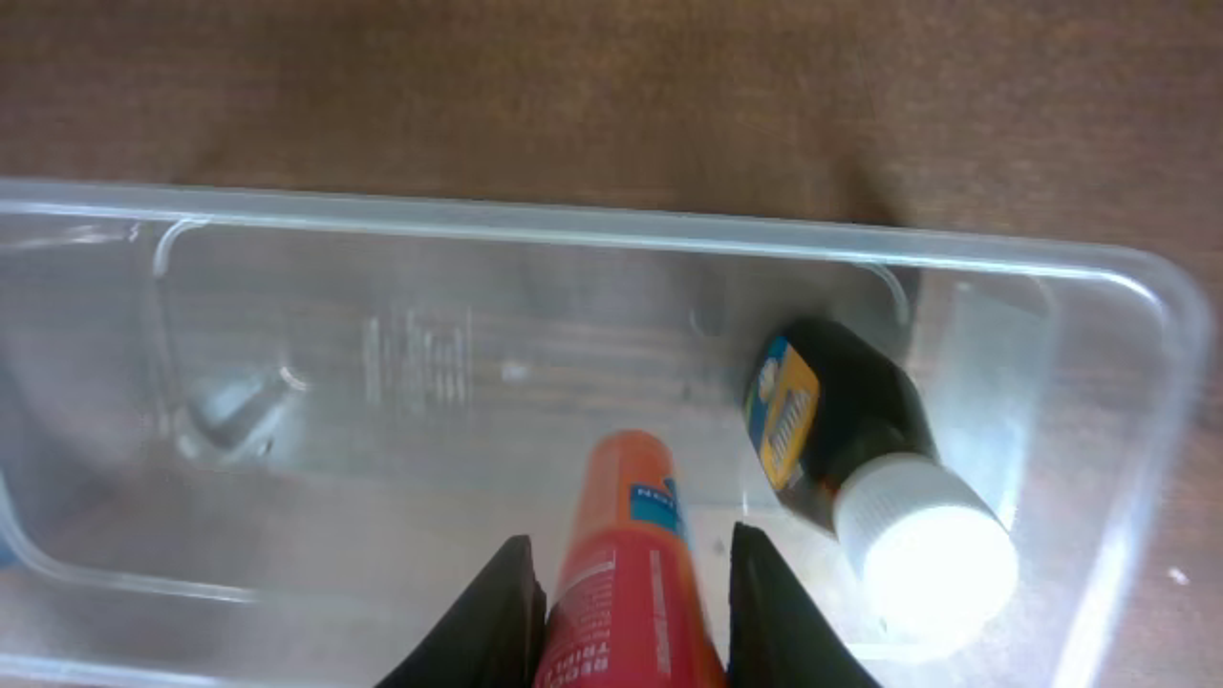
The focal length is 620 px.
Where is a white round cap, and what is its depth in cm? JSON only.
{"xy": [923, 537], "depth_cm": 11.9}
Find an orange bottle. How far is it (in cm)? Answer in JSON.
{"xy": [625, 622], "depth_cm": 8.1}
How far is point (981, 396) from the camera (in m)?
0.23
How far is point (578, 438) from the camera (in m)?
0.25
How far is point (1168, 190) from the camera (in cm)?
20.6
